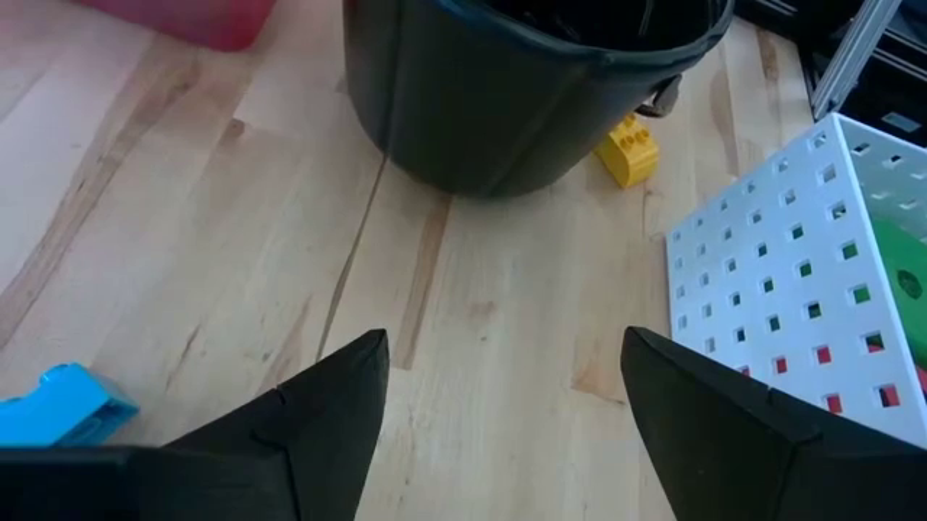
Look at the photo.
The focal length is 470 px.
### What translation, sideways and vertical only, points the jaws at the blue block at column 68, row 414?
Correction is 14.6 cm to the left and 4.7 cm down.

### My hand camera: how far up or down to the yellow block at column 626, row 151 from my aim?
It's 2.0 cm up.

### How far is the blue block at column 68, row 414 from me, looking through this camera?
It's about 15.8 cm away.

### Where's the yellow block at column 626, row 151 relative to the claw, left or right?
I'm going with right.

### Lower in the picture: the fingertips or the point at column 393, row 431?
The point at column 393, row 431 is lower in the picture.

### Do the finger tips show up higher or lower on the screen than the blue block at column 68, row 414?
In the photo, the finger tips appear higher than the blue block at column 68, row 414.

